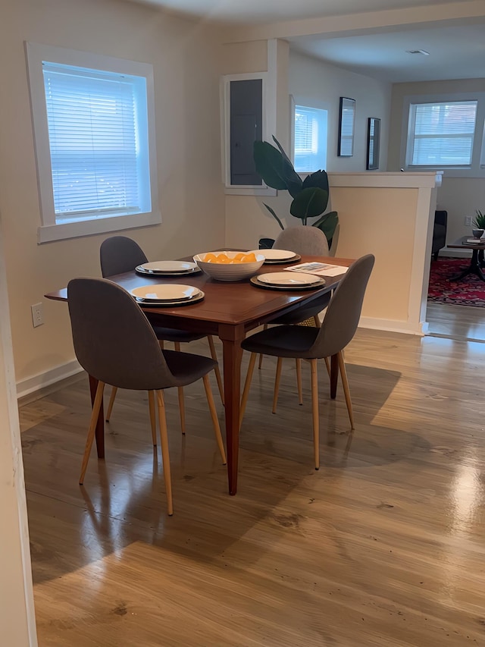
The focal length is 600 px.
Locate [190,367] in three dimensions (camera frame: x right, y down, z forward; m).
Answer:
(-0.20, 0.17, 2.35)

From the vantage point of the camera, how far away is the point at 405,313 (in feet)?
14.7

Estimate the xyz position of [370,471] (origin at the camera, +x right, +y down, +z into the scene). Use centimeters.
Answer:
(54, 63, 252)

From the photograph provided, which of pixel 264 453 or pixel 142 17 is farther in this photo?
pixel 142 17

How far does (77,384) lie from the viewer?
138 inches

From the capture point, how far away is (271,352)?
2.56 meters

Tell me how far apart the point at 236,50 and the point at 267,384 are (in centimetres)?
282

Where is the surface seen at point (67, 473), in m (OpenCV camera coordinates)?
(-0.74, 0.63, 2.51)

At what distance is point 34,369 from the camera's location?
3.44 meters

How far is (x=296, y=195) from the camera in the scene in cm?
443

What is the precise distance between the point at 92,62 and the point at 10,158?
34.8 inches

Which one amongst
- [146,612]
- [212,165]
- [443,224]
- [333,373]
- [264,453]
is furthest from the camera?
[443,224]

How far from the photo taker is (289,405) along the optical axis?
321 cm

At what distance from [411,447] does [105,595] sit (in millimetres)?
1513

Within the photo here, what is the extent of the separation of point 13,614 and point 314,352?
182 centimetres

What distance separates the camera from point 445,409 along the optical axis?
10.2 ft

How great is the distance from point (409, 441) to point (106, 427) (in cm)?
146

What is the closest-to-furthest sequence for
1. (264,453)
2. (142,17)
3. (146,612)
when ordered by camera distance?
(146,612) < (264,453) < (142,17)

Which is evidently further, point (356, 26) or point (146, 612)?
point (356, 26)

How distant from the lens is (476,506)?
7.44 ft

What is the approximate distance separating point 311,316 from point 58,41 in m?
2.08

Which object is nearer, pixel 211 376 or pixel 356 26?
pixel 211 376

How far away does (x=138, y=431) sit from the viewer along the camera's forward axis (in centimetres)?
289
